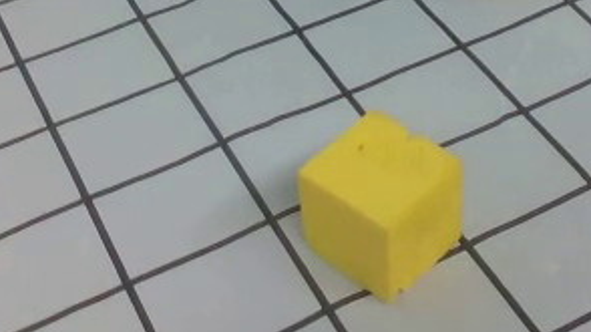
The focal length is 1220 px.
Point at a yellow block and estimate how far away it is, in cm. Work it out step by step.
Position in the image: (382, 188)
Opposite edges: (324, 256), (440, 148)
Apparent size = sqrt((440 - 324)^2 + (256 - 148)^2) = 158 px
True size ≈ 4.9 cm
Distance from the camera = focal length * true size / apparent size = 1220 * 4.9 / 158 = 37.8 cm
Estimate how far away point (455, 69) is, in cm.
44.1
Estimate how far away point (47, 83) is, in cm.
44.3
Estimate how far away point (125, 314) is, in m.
0.359
